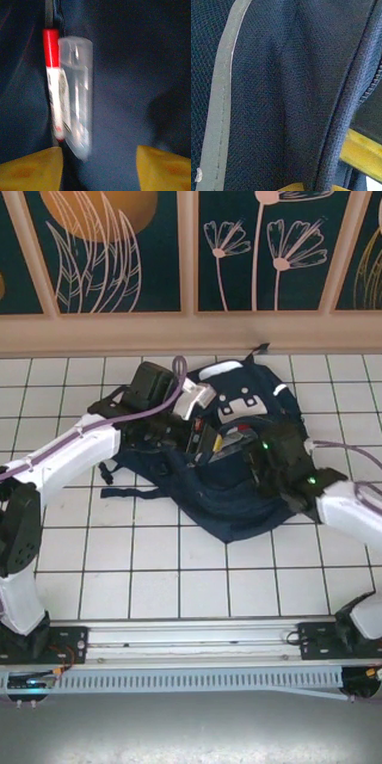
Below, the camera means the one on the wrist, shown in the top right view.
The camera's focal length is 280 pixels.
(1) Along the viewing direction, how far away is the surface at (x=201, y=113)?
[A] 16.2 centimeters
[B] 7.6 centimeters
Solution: [A] 16.2 centimeters
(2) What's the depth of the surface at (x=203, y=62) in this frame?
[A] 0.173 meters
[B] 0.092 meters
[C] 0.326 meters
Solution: [A] 0.173 meters
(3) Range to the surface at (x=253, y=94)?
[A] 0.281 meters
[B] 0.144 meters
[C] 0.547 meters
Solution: [B] 0.144 meters
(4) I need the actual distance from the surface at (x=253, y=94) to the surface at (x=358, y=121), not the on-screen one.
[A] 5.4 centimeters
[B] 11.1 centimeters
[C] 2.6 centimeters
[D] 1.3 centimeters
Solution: [A] 5.4 centimeters
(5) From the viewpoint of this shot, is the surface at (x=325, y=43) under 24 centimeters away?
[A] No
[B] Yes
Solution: [B] Yes
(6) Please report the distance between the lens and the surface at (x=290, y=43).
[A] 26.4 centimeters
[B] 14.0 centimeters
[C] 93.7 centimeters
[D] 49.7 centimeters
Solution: [B] 14.0 centimeters
